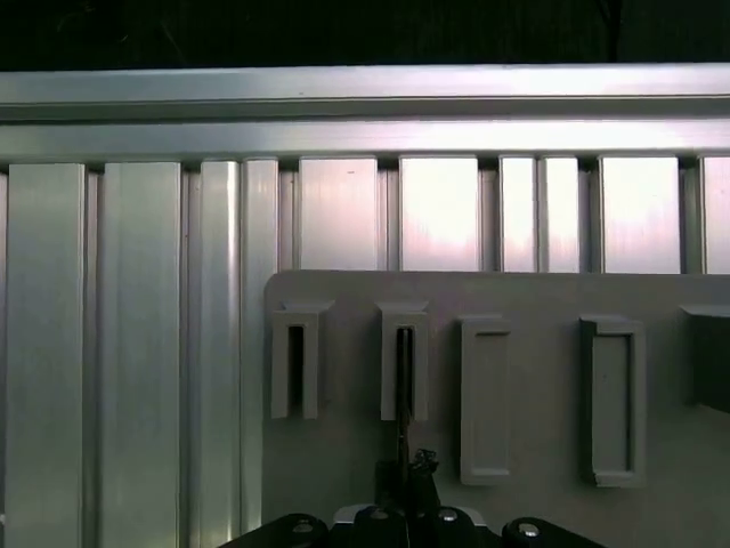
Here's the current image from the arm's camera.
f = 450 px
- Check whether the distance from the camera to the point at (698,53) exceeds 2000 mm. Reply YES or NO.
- NO
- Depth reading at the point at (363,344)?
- 170 mm
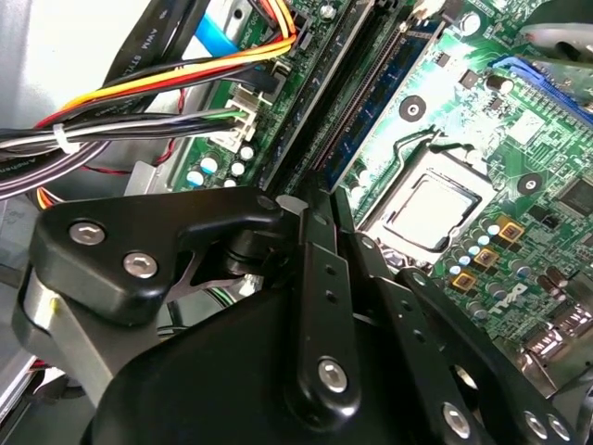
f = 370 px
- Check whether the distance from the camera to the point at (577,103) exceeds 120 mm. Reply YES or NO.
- YES
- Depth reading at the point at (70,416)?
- 202 mm
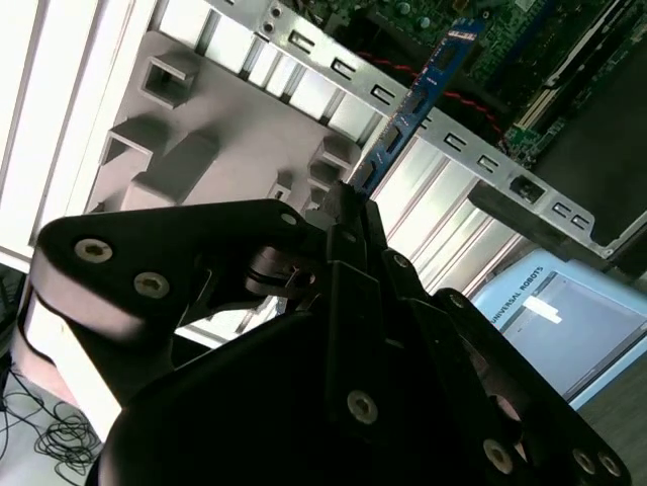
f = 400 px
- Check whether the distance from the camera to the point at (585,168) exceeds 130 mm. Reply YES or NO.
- YES
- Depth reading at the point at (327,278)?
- 97 mm
